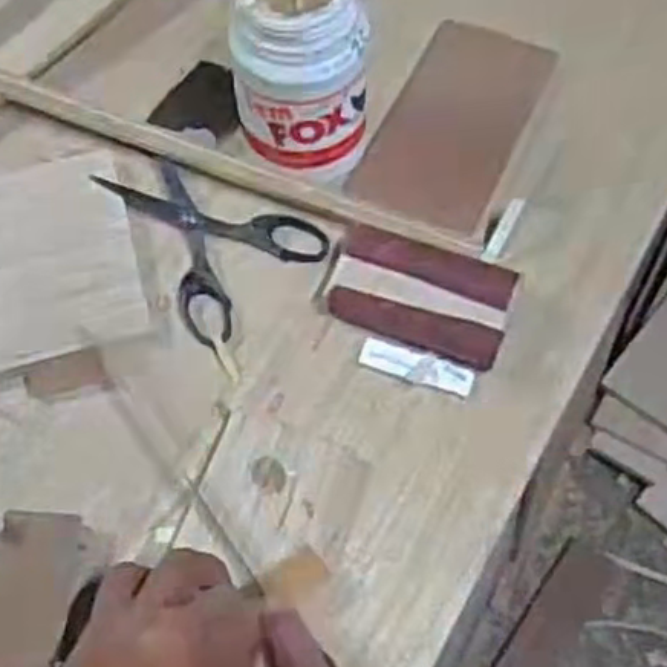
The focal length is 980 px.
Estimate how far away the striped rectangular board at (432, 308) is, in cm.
55.7
